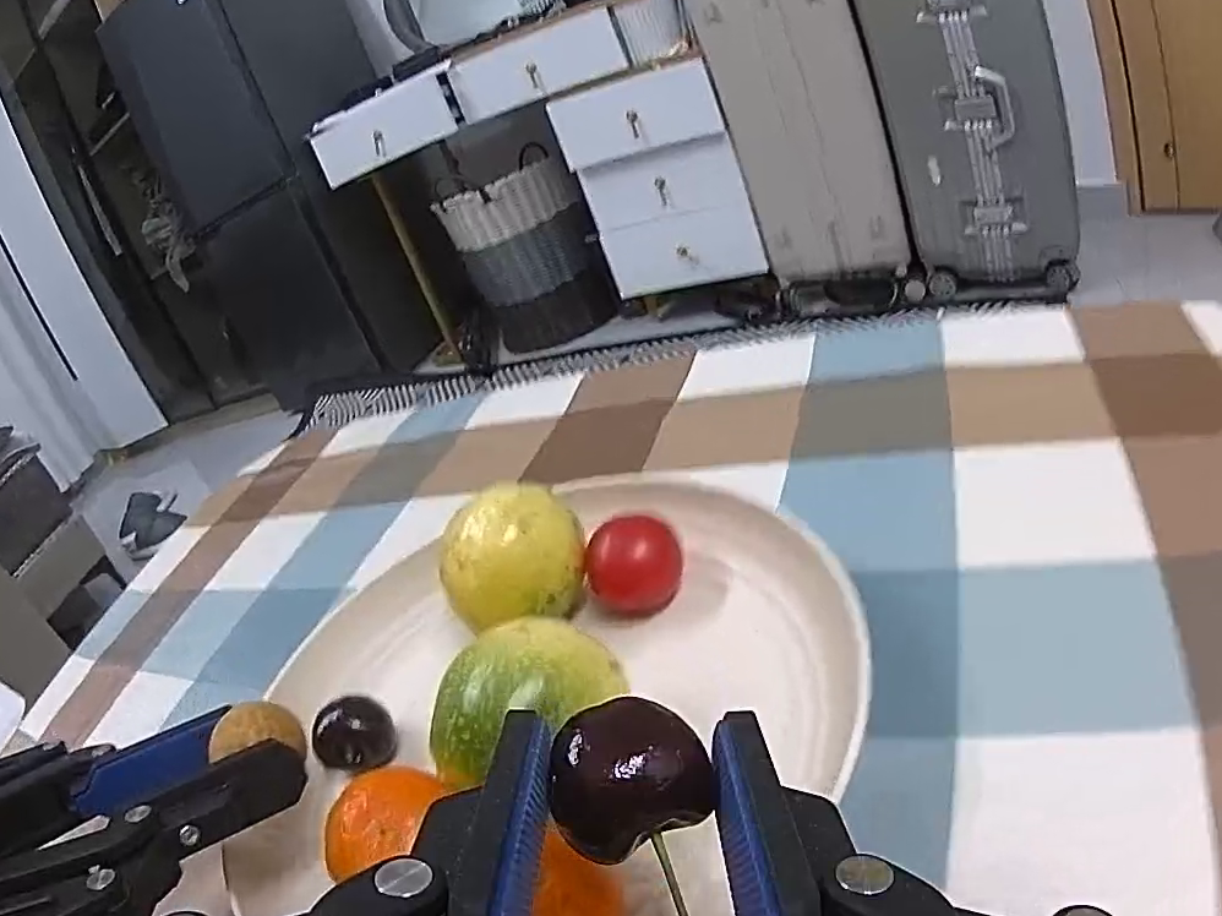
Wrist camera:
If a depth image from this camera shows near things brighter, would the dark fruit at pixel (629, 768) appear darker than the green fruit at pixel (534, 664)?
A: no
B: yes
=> A
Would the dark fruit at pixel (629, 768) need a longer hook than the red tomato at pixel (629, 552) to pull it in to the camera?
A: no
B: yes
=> A
